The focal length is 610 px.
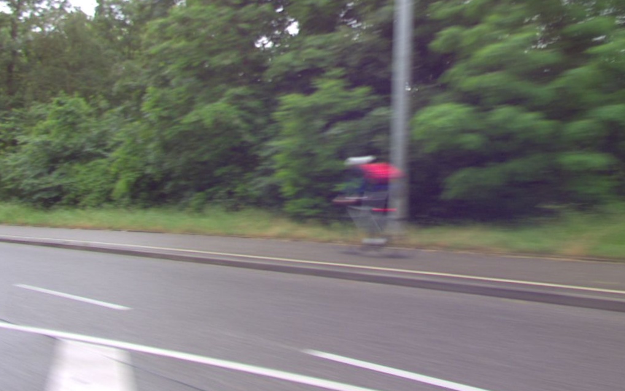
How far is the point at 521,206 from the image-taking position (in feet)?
42.3

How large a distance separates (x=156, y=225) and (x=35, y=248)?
3323 millimetres

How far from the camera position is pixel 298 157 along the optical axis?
49.9 feet

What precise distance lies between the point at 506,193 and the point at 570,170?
1.65 meters

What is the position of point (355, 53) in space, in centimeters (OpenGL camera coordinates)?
(124, 390, -1718)

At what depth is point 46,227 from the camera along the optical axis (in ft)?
73.5

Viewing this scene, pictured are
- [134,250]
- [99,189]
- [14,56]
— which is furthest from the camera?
[14,56]

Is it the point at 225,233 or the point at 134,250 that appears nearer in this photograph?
the point at 134,250

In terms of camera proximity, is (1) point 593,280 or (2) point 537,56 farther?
(2) point 537,56

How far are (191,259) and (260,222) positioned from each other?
17.0 feet

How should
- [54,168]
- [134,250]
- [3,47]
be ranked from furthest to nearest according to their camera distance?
1. [3,47]
2. [54,168]
3. [134,250]

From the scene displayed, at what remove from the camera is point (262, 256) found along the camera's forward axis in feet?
37.7

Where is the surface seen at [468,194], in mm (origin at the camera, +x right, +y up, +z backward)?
(3145, 21, -12197)

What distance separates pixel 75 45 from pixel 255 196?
21.3m

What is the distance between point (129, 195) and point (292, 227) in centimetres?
969

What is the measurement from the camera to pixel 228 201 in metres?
20.2

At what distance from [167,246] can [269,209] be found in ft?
17.0

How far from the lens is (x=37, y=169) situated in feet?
88.7

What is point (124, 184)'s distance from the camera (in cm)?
2184

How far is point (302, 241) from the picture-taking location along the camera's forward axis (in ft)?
45.6

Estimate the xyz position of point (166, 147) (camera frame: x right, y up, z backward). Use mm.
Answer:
(-4919, 1582, -21124)

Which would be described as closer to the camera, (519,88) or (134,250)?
(519,88)

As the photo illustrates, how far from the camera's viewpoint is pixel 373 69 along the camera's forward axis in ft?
56.7
